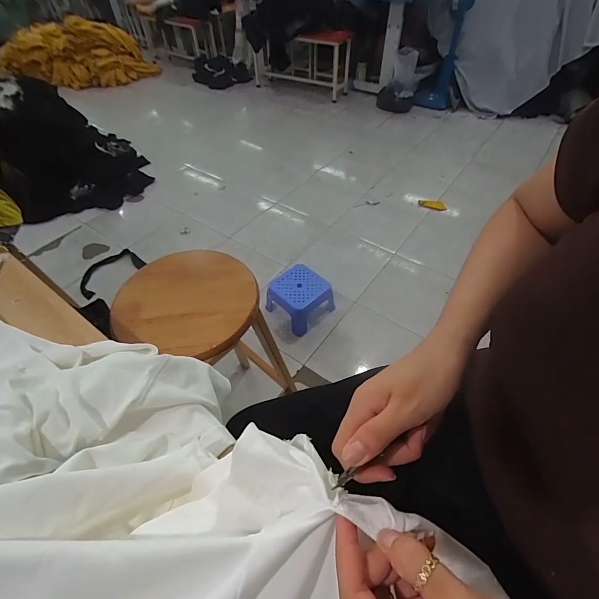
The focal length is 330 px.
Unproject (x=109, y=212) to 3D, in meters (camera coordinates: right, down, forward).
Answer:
(-1.167, -0.536, 2.052)

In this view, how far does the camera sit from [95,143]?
2225 millimetres

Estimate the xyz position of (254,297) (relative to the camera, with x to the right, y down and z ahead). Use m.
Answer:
(-0.090, -0.004, 0.663)

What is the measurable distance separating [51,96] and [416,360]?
8.902 feet

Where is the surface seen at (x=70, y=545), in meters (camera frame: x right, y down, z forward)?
(-0.158, 0.170, 0.231)

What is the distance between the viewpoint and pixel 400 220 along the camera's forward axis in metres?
1.895

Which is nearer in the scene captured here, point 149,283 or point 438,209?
point 149,283

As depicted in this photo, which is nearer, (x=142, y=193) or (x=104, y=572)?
(x=104, y=572)

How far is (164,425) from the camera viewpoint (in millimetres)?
390

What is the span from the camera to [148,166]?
2.303 m

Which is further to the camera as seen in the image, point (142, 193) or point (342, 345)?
point (142, 193)

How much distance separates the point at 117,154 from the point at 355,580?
8.819ft

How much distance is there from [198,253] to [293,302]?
667mm

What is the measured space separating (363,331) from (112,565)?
125.8 centimetres

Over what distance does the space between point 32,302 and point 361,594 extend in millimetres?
600

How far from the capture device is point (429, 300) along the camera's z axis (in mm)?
1482

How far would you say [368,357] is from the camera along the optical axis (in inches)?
52.63

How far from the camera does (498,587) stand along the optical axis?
0.877 feet

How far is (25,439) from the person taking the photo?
30.8 cm

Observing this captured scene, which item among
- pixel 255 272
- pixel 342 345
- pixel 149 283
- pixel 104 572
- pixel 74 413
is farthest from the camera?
pixel 255 272

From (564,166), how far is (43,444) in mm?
515

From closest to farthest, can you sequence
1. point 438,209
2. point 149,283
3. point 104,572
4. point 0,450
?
point 104,572 < point 0,450 < point 149,283 < point 438,209

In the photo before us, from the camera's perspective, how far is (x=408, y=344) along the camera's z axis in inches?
53.37
